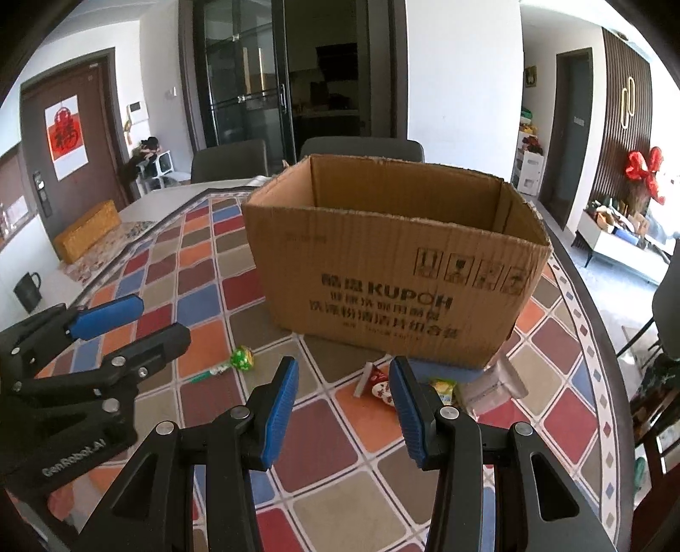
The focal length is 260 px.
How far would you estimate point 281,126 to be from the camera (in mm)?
1389

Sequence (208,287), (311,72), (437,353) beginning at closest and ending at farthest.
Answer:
(437,353)
(208,287)
(311,72)

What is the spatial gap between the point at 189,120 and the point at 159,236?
5.221ft

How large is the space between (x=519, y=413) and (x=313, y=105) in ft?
12.284

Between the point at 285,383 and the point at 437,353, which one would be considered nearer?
the point at 285,383

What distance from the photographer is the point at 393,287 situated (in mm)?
189

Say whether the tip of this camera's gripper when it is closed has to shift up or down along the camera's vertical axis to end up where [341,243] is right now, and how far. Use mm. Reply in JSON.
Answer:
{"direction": "up", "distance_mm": 70}

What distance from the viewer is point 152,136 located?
1.470m

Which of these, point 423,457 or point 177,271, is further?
point 177,271

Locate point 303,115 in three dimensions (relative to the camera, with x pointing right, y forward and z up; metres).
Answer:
(-0.542, 2.919, 2.395)

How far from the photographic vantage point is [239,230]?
0.472 m

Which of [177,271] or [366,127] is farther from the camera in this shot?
[366,127]

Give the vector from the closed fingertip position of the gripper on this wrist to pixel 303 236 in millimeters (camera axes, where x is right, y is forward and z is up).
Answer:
(-30, 54, 77)

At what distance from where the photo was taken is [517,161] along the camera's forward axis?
2.620 m

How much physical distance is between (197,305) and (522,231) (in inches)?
15.20

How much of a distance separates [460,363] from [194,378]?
273 millimetres

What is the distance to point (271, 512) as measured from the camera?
0.472 ft

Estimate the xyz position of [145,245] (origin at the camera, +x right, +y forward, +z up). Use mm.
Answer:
(-460, 474, 111)

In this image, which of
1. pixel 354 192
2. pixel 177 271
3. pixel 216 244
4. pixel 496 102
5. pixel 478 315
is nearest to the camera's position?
pixel 478 315

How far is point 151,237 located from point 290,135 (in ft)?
4.158

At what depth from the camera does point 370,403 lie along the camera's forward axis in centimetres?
21.7

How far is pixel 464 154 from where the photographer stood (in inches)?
44.49

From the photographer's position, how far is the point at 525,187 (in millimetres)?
2632

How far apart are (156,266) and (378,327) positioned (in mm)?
428

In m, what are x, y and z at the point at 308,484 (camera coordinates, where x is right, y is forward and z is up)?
(-0.028, 0.163, -0.150)

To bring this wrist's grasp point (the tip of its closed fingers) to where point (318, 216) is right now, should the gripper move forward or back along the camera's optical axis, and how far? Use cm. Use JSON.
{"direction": "forward", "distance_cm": 3.8}

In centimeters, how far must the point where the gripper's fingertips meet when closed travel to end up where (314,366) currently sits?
12.8
